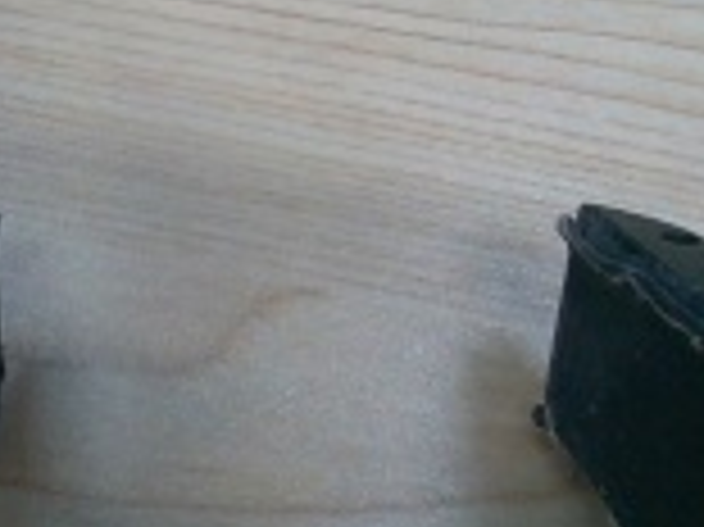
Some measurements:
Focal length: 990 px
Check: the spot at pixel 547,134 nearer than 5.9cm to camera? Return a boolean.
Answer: false
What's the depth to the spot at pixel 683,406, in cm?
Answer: It's about 7.9cm away.
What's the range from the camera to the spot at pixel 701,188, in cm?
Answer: The depth is 12.9cm.
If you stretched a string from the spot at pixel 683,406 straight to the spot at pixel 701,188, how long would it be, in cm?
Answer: Looks like 5.6cm.
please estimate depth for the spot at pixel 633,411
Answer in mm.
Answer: 85mm.
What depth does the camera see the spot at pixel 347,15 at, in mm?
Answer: Around 135mm.
